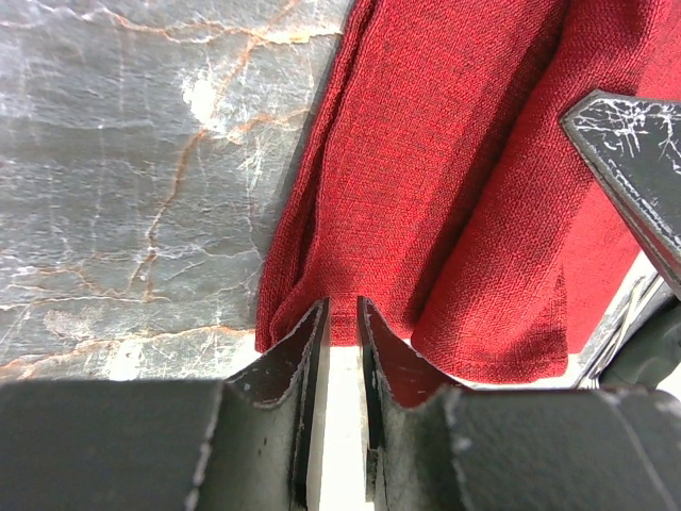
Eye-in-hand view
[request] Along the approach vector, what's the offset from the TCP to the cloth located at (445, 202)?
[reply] 0.032 m
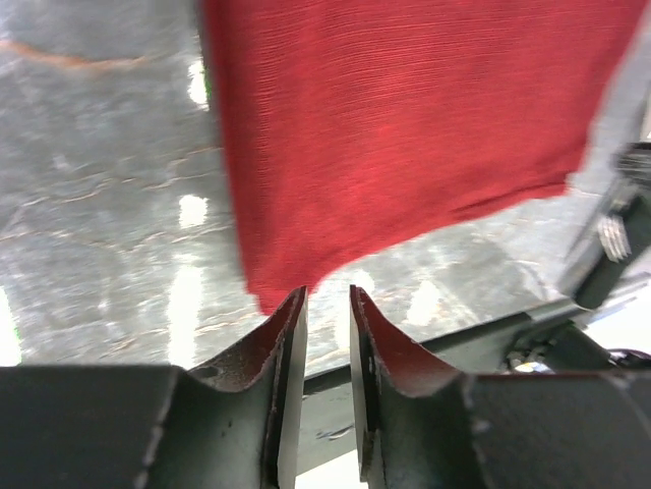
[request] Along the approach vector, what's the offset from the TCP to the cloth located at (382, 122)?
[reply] 0.073 m
